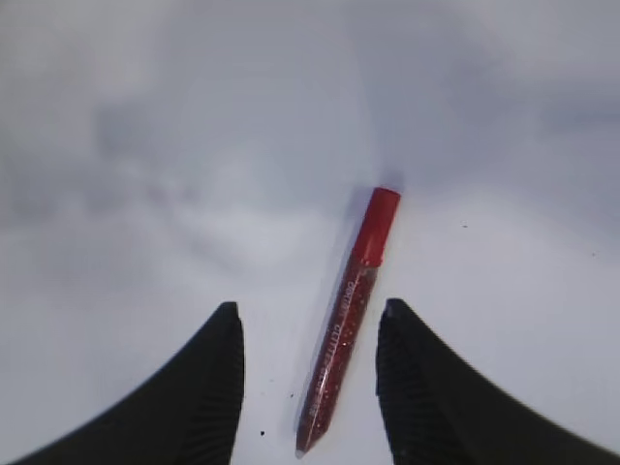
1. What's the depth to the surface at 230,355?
The camera is 101 mm from the surface at 230,355.
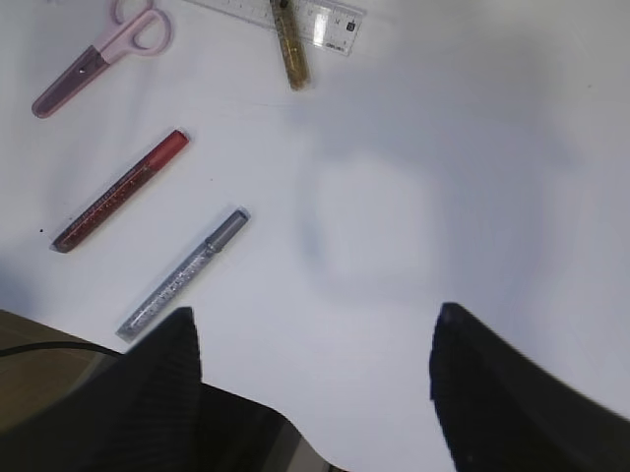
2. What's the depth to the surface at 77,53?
The camera is 367 mm from the surface at 77,53.
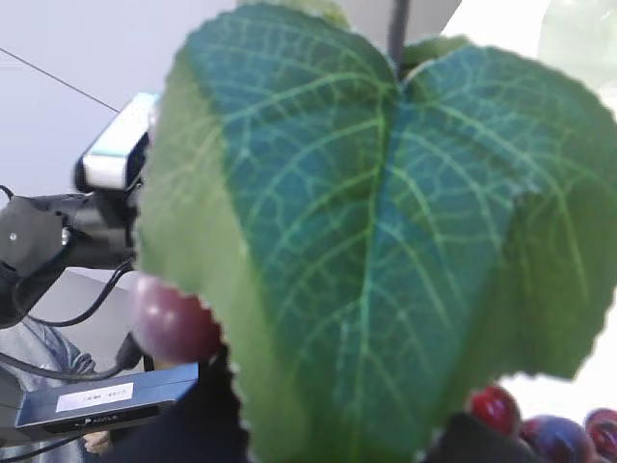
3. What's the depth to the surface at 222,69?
The camera is 66 mm from the surface at 222,69.
